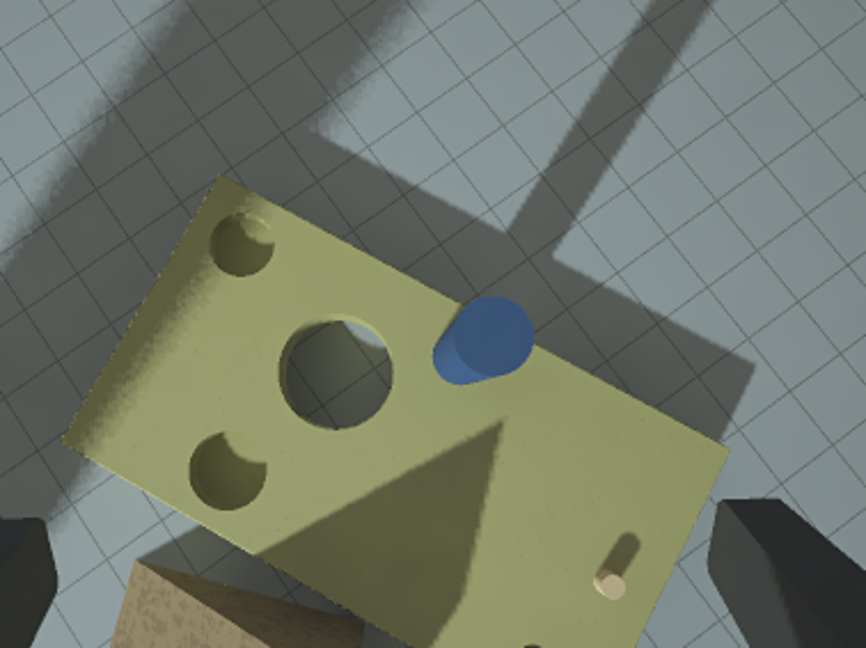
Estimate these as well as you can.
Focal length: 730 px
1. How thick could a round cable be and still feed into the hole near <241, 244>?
0.8 inches.
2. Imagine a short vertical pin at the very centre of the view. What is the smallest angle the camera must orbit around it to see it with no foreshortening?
82°.
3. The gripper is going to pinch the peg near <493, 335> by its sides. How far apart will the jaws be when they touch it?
0.7 inches.
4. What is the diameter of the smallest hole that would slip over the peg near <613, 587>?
0.3 inches.
